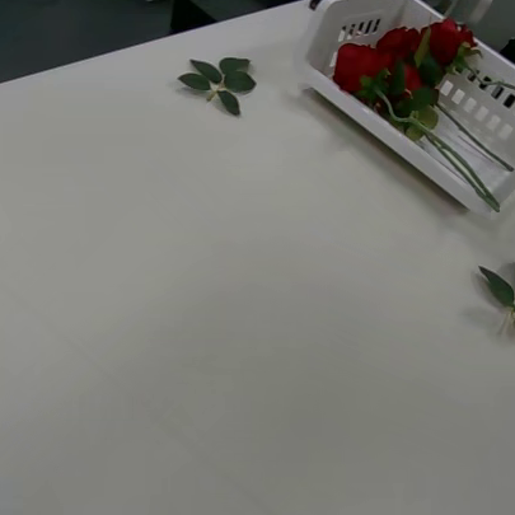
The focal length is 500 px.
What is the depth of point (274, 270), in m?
0.509
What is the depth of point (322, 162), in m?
0.650
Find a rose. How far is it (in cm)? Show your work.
Position in the image: (445, 41)
Opposite edges: (437, 23), (457, 52)
Span in the image = √((457 − 437)² + (52 − 23)²) = 35 px
Actual span ≈ 5.5 cm
Depth = focal length × actual span / span in the image = 500 × 5.5 / 35 = 78.6 cm
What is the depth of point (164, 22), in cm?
228.6
